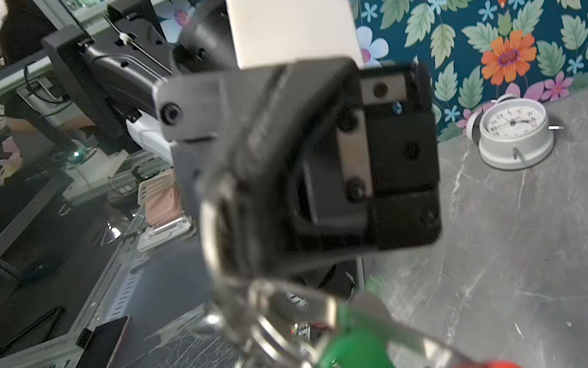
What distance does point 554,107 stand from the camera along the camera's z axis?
53.9 centimetres

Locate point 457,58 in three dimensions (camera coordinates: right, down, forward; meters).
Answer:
(0.305, -0.220, 0.608)

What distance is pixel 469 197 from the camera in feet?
1.652

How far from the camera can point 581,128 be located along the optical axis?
477 millimetres

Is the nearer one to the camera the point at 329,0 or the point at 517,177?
the point at 329,0

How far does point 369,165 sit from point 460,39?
585mm

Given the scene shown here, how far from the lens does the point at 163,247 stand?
0.829 meters

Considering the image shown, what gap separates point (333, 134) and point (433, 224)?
5.2 cm

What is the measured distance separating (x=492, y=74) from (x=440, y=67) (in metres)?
0.105

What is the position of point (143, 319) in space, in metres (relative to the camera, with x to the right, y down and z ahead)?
(-0.246, 0.220, 0.684)

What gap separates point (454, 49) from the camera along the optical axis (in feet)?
1.971

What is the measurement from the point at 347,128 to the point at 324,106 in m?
0.017

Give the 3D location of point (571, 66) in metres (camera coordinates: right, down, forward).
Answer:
(0.535, -0.215, 0.586)

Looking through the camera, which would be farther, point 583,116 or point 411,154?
point 583,116

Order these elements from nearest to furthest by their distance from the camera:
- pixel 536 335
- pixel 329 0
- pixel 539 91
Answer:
pixel 329 0
pixel 536 335
pixel 539 91

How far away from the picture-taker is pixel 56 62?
36.0cm

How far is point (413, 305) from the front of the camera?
42.8cm

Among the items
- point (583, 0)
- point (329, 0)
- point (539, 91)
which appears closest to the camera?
point (329, 0)

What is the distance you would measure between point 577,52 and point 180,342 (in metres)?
0.841

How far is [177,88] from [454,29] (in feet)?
1.942

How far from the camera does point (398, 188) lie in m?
0.130

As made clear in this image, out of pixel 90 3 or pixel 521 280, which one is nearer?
pixel 521 280

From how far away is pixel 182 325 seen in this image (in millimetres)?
623
